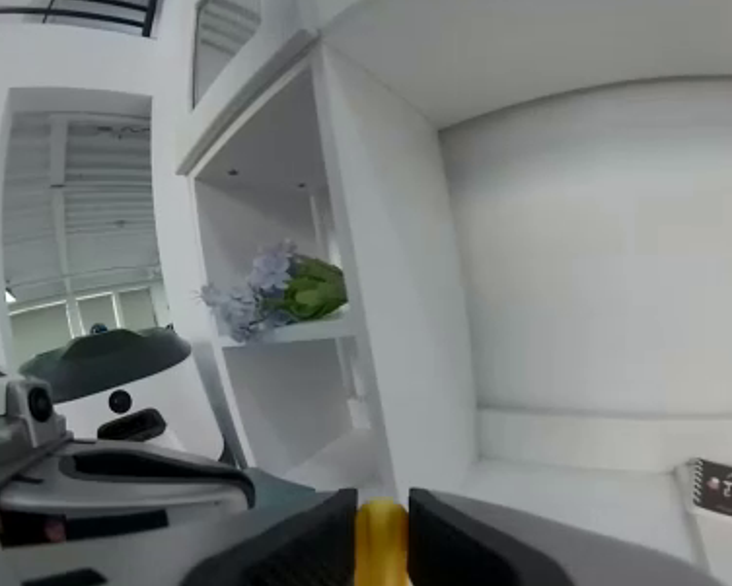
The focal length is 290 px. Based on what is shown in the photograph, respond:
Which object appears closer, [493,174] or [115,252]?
[493,174]

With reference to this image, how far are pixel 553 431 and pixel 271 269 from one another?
429 millimetres

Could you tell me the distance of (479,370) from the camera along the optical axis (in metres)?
0.412

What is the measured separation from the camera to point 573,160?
319 mm

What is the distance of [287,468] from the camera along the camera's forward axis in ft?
1.405

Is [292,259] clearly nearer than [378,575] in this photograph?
No

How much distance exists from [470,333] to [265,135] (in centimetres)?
38.2

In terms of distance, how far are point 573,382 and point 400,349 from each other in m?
0.269

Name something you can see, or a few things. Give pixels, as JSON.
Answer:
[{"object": "small black booklet", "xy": [725, 491]}]

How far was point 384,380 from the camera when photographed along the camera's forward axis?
0.231 meters

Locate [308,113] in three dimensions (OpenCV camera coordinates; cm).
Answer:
(-6.5, -20.2, 31.5)

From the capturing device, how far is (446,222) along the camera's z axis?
1.254ft

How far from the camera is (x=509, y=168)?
14.57 inches

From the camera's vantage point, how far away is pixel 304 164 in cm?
44.0

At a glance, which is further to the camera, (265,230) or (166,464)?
(265,230)

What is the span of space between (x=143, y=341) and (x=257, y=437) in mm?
474

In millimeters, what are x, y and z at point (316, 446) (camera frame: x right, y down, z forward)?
(-94, 277, 484)

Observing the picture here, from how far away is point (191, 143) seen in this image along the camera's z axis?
35.2 centimetres
